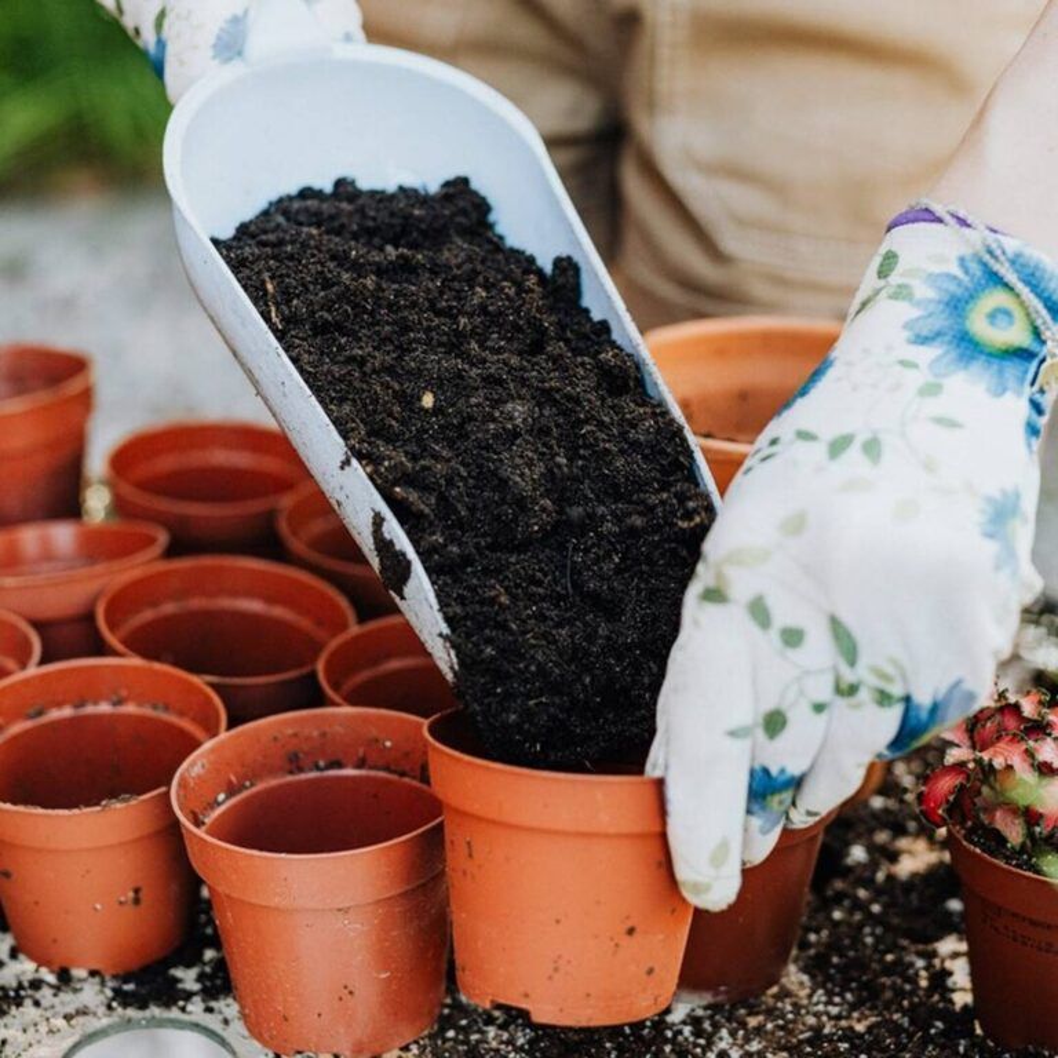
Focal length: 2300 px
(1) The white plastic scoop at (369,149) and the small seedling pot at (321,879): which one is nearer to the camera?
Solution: the small seedling pot
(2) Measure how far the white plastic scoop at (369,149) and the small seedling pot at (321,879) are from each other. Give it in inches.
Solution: 10.0 in
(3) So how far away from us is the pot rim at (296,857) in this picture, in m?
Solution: 0.675 m
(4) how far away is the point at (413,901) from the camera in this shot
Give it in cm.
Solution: 69.7 cm
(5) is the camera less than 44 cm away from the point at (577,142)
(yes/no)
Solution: no
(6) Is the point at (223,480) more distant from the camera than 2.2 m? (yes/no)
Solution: no
